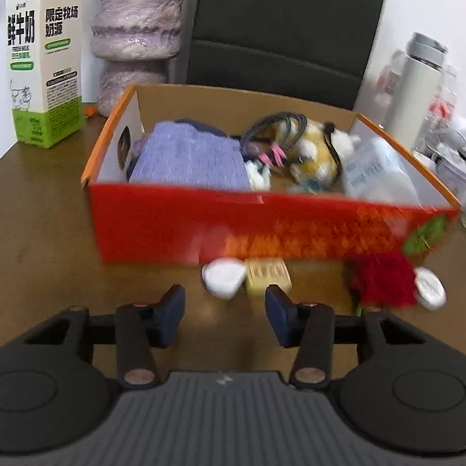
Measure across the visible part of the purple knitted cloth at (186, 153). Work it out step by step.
Actual size: about 9.7 cm
Edge pixels: (137, 149), (243, 158)
Size in the image = sqrt((243 - 137)^2 + (158 - 149)^2) = 106 px
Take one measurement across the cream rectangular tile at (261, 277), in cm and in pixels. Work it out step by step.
Actual size: about 3.2 cm
Edge pixels: (245, 278), (290, 276)
Size in the image = sqrt((290 - 245)^2 + (278 - 276)^2) = 45 px
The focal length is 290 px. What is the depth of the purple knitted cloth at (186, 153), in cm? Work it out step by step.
Depth = focal length * actual size / size in the image = 290 * 9.7 / 106 = 26.5 cm
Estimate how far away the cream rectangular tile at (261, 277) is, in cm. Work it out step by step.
Depth = focal length * actual size / size in the image = 290 * 3.2 / 45 = 20.6 cm
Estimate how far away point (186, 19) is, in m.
0.37
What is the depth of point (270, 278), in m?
0.20
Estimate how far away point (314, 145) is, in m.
0.29
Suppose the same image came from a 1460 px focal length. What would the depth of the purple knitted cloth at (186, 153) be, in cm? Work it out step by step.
Depth = focal length * actual size / size in the image = 1460 * 9.7 / 106 = 133.6 cm
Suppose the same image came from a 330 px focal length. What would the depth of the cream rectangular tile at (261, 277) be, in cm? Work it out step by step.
Depth = focal length * actual size / size in the image = 330 * 3.2 / 45 = 23.5 cm
